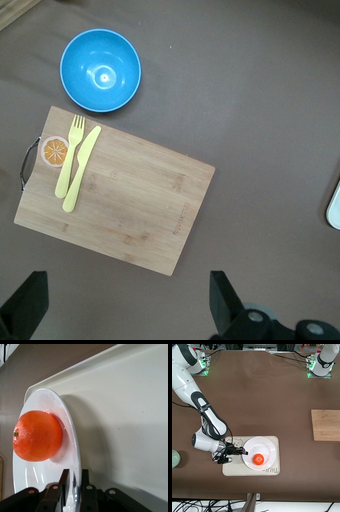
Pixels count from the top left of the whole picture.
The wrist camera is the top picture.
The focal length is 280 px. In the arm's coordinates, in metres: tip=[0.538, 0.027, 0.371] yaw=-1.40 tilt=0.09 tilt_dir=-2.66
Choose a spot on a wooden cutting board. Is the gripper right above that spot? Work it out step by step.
Wooden cutting board: pixel (123, 202)
Going straight down, the gripper lands at: (136, 173)
Gap right in the image ≈ -0.026 m
Gap up in the image ≈ -0.057 m
Image right, in the arm's axes = (cos(yaw), sin(yaw)) = (cos(-1.40), sin(-1.40)) = (0.170, -0.985)
Image up, in the arm's axes = (-sin(yaw), cos(yaw)) = (0.985, 0.170)
Move = gap right × image right + gap up × image up = -0.026 × (0.170, -0.985) + (-0.057) × (0.985, 0.170) = (-0.061, 0.016) m
Goal = tip + move = (0.538, 0.027) + (-0.061, 0.016) = (0.477, 0.043) m
Distance to move = √((-0.061)² + 0.016²) = 0.063 m
Lined up (within 0.02 m)? 0.063 ≥ 0.02, so no
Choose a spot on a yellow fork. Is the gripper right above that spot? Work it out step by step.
Yellow fork: pixel (69, 159)
Going straight down, the gripper lands at: (136, 173)
Gap right in the image ≈ -0.124 m
Gap up in the image ≈ 0.030 m
Image right, in the arm's axes = (cos(yaw), sin(yaw)) = (cos(-1.40), sin(-1.40)) = (0.170, -0.985)
Image up, in the arm's axes = (-sin(yaw), cos(yaw)) = (0.985, 0.170)
Move = gap right × image right + gap up × image up = -0.124 × (0.170, -0.985) + 0.030 × (0.985, 0.170) = (0.008, 0.127) m
Goal = tip + move = (0.538, 0.027) + (0.008, 0.127) = (0.546, 0.154) m
Distance to move = √(0.008² + 0.127²) = 0.127 m
Lined up (within 0.02 m)? 0.127 ≥ 0.02, so no
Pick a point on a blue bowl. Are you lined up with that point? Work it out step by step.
Blue bowl: pixel (101, 70)
Going straight down, the gripper lands at: (136, 173)
Gap right in the image ≈ -0.060 m
Gap up in the image ≈ 0.190 m
Image right, in the arm's axes = (cos(yaw), sin(yaw)) = (cos(-1.40), sin(-1.40)) = (0.170, -0.985)
Image up, in the arm's axes = (-sin(yaw), cos(yaw)) = (0.985, 0.170)
Move = gap right × image right + gap up × image up = -0.060 × (0.170, -0.985) + 0.190 × (0.985, 0.170) = (0.177, 0.091) m
Goal = tip + move = (0.538, 0.027) + (0.177, 0.091) = (0.715, 0.118) m
Distance to move = √(0.177² + 0.091²) = 0.199 m
Lined up (within 0.02 m)? 0.199 ≥ 0.02, so no
